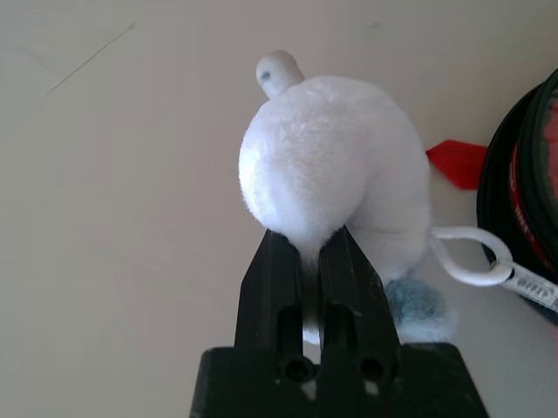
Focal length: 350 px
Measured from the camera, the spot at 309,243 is 0.100 m away.
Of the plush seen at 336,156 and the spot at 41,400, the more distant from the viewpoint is the spot at 41,400.
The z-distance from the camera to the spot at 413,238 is 0.118 m.
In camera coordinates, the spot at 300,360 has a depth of 0.063 m.
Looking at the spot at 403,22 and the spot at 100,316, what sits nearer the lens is the spot at 100,316.
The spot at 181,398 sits 0.157 m from the camera.
